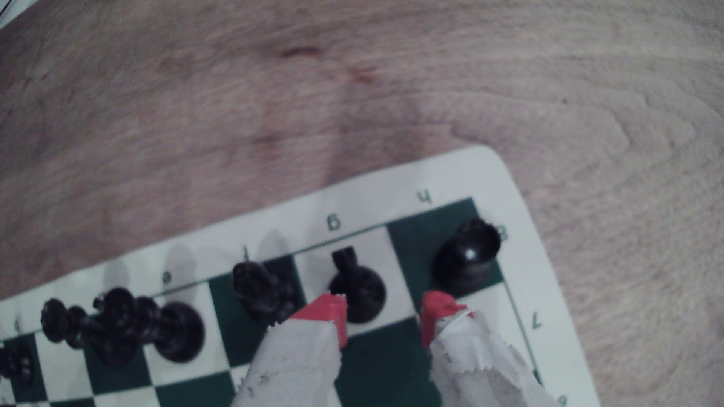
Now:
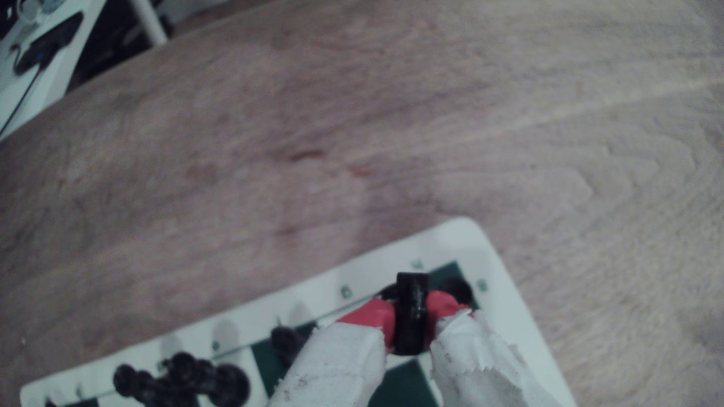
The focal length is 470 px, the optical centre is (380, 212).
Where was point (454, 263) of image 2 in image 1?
[470, 202]
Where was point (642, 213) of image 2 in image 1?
[678, 178]
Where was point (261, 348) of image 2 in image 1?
[220, 286]
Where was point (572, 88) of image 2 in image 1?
[611, 28]
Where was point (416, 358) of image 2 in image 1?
[415, 316]
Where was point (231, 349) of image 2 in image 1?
[185, 284]
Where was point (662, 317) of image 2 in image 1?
[689, 301]
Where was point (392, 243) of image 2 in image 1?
[395, 166]
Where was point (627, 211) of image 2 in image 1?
[664, 172]
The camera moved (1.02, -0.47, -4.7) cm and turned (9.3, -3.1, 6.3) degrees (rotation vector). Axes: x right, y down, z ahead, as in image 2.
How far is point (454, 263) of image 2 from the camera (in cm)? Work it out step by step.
Match in image 1: (470, 202)
Lens distortion: small
Corrected for the turn = (470, 202) rotated by (-9.3, 3.1, -6.3) degrees = (500, 267)
Shift in x = 500 − 454 = 46 px
Pixels from centre = 500 − 380 = 120 px
Depth = (focal length × move right − pixels from centre × move ahead) ÷ shift = (470 × 1.02 − 120 × (-4.7)) ÷ 46 = (479.4 − (-564)) ÷ 46 = 1043.4 ÷ 46 = 22.7 cm
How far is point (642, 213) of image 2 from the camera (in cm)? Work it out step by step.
Match in image 1: (678, 178)
Lens distortion: too large to triangulate
Depth by eye ≈ 23.4 cm
